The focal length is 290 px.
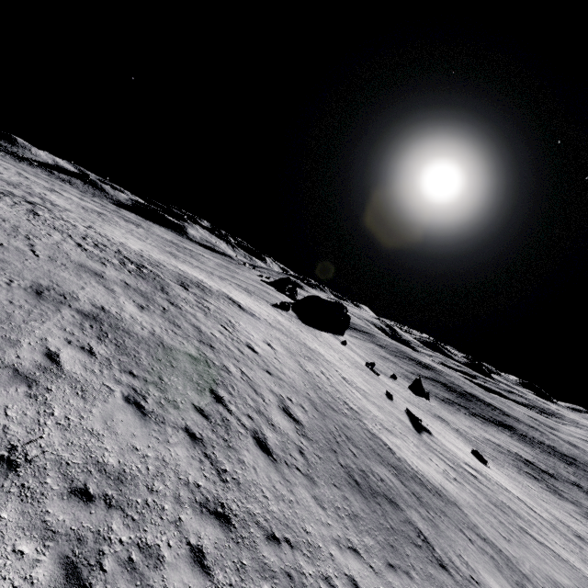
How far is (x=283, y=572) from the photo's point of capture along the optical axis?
20.1ft

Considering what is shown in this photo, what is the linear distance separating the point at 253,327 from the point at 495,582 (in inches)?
683

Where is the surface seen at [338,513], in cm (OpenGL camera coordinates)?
(137, -674, -904)

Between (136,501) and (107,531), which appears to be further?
(136,501)

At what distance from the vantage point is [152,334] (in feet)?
38.3

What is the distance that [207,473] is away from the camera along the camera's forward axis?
23.6 feet

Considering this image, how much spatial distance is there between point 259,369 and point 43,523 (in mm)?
10776

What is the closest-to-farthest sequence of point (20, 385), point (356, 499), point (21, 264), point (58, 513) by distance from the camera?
point (58, 513)
point (20, 385)
point (356, 499)
point (21, 264)

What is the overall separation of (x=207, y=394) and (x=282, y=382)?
18.9 feet

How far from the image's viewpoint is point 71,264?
14.4m

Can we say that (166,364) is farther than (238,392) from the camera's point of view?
No

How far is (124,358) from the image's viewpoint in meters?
9.32

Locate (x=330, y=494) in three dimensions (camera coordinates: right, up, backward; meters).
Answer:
(1.18, -6.53, -9.56)

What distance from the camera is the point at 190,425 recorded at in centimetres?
836

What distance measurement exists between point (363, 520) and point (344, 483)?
1285 mm

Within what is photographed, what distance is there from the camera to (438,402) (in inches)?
2552

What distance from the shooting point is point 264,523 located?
22.7ft

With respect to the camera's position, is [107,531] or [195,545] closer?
[107,531]

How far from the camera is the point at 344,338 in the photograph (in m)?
74.2

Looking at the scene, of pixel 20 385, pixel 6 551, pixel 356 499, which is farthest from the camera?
pixel 356 499

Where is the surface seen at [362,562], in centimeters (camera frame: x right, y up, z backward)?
(182, -715, -782)

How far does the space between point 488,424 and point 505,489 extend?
156ft

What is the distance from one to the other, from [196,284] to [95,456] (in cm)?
2136
